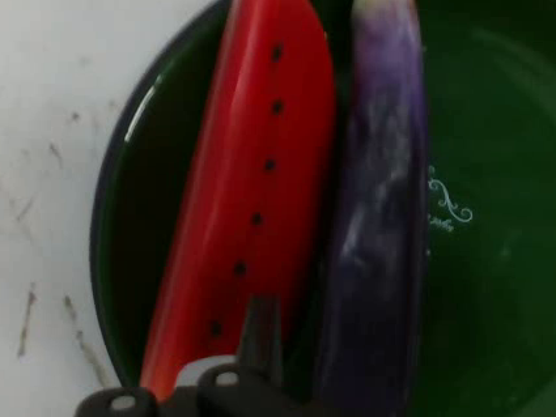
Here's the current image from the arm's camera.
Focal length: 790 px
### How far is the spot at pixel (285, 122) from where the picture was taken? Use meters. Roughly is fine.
Depth: 0.26 meters.

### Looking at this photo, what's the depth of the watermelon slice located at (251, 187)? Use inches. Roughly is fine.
I'd estimate 10 inches.

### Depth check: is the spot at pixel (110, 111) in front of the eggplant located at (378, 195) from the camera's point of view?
No

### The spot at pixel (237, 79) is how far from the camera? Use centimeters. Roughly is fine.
Approximately 24 centimeters.

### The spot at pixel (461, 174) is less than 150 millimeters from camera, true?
No

